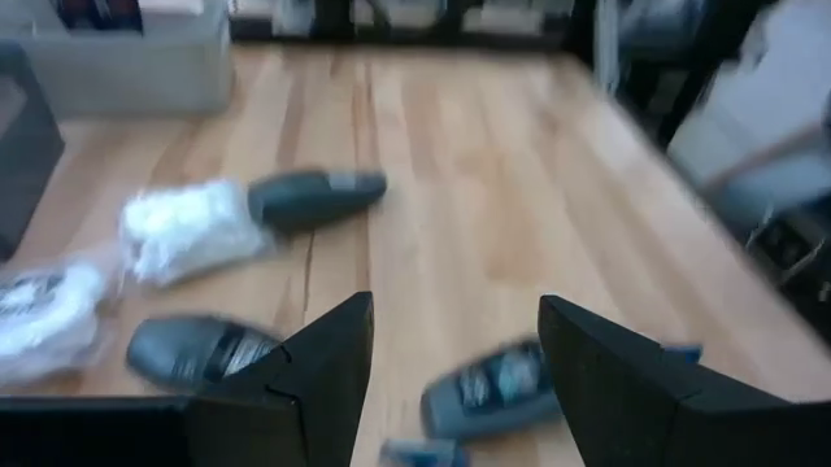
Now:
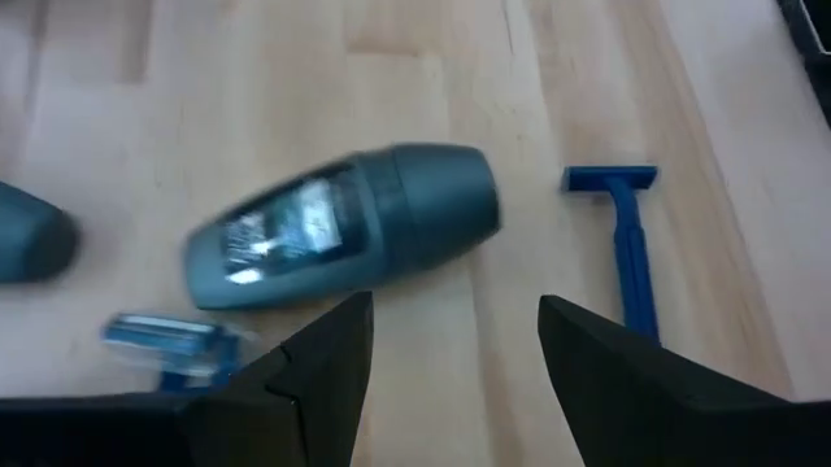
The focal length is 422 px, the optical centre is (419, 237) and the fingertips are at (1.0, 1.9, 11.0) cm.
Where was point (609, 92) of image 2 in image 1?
[653, 300]
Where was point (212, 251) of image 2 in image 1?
[452, 395]
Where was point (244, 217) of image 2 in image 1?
[471, 373]
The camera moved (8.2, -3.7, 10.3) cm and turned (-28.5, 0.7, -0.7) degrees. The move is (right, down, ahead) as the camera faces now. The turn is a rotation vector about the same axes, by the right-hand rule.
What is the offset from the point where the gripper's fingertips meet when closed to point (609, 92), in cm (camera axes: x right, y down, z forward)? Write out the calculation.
In image 1: (653, 300)
Lens distortion: small
Without the rotation = (653, 300) rotated by (28.5, -0.7, 0.7) degrees = (658, 87)
Disparity in x = 658 - 609 = 49 px
Pixels from centre = 658 - 419 = 239 px
Depth = (focal length * move right - pixels from centre * move ahead) / disparity = (422 * 8.2 - 239 * 10.3) / 49 = (3460.4 - 2461.7) / 49 = 998.7 / 49 = 20.4 cm
Right of the camera = (x - centre x) * depth / focal length = (609 - 419) * 20.4 / 422 = 9.2 cm
Down from the camera = (y - centre y) * depth / focal length = (92 - 237) * 20.4 / 422 = -7.0 cm
From the fingertips = (right, down, depth) - fingertips = (9.2, -7.0, 20.4) - (1.0, 1.9, 11.0) = (8.2, -8.9, 9.4) cm
Between the fingers? no
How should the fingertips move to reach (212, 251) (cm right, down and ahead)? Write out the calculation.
In image 1: (452, 395)
Lens distortion: small
Without the rotation = (452, 395) rotated by (28.5, -0.7, 0.7) degrees = (444, 178)
Disparity in x = 444 - 212 = 232 px
Pixels from centre = 444 - 419 = 25 px
Depth = (focal length * move right - pixels from centre * move ahead) / disparity = (422 * 8.2 - 25 * 10.3) / 232 = (3460.4 - 257.5) / 232 = 3202.9 / 232 = 13.8 cm
Right of the camera = (x - centre x) * depth / focal length = (212 - 419) * 13.8 / 422 = -6.8 cm
Down from the camera = (y - centre y) * depth / focal length = (251 - 237) * 13.8 / 422 = 0.5 cm
From the fingertips = (right, down, depth) - fingertips = (-6.8, 0.5, 13.8) - (1.0, 1.9, 11.0) = (-7.8, -1.4, 2.8) cm
Between the fingers? no
